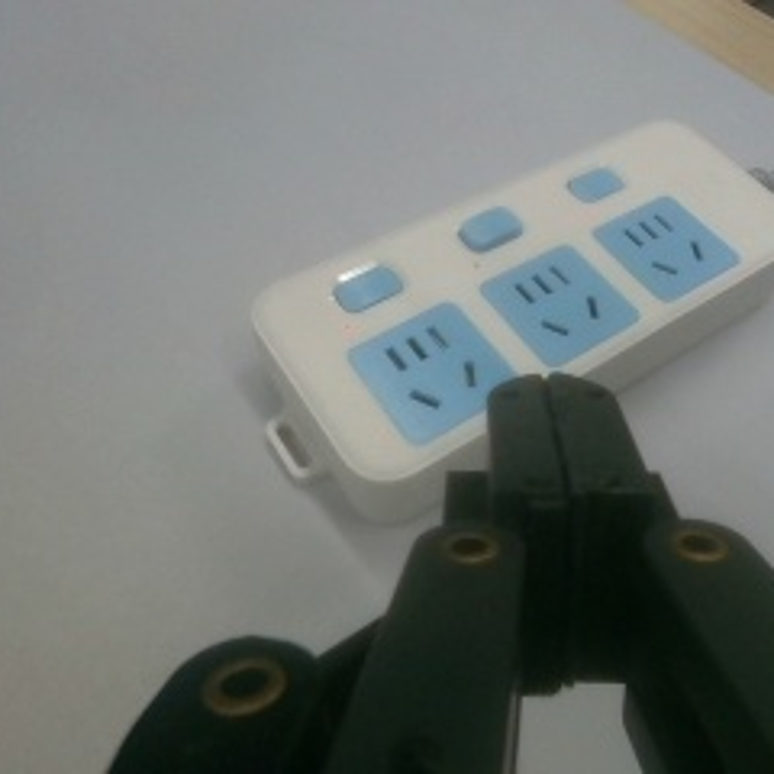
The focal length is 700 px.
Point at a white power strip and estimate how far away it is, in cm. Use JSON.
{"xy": [572, 275], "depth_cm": 20.4}
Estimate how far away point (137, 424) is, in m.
0.20
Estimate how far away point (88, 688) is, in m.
0.16
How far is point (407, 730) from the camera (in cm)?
4.9
